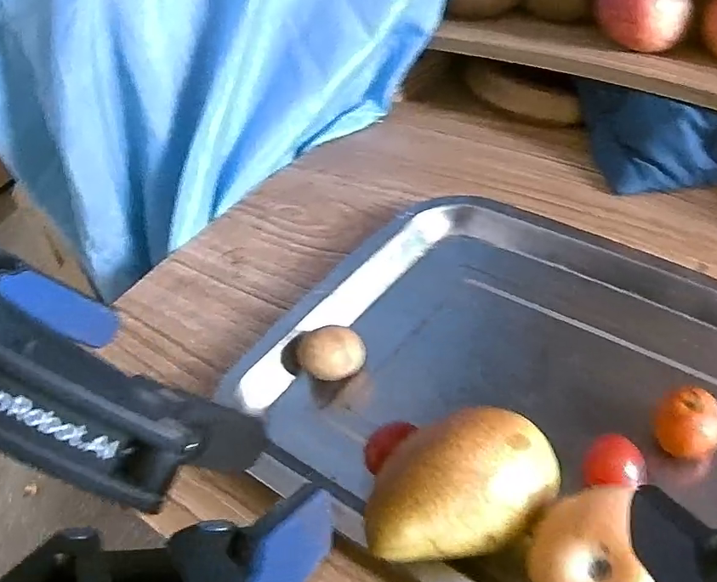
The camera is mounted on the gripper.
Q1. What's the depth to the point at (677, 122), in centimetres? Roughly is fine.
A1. About 36 centimetres from the camera.

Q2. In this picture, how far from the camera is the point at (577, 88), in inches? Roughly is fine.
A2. Its depth is about 17 inches.

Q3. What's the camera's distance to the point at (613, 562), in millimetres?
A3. I'd say 171 millimetres.

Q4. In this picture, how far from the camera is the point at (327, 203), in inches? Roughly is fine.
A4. Looks like 16 inches.

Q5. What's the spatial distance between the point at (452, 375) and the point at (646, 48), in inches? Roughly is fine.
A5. Straight line: 10 inches.

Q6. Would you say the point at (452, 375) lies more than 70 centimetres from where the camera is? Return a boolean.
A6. False

